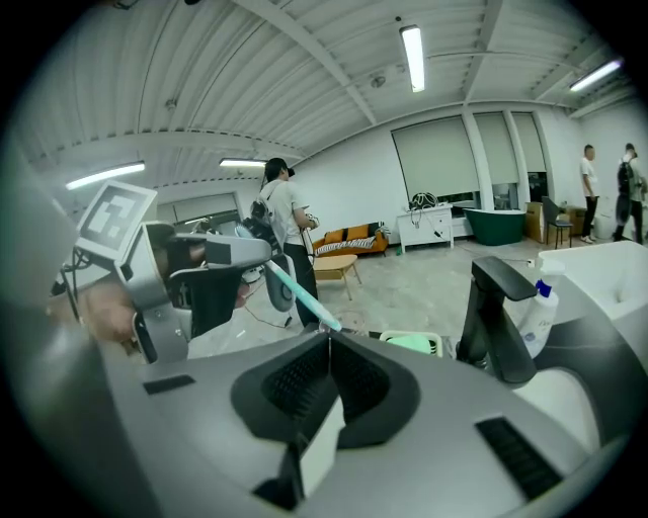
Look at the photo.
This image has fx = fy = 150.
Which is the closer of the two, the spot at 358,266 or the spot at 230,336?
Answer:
spot at 230,336
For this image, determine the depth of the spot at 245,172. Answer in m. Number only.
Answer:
3.60
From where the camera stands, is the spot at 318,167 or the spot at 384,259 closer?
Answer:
spot at 384,259
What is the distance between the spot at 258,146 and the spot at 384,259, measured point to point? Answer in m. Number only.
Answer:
3.25
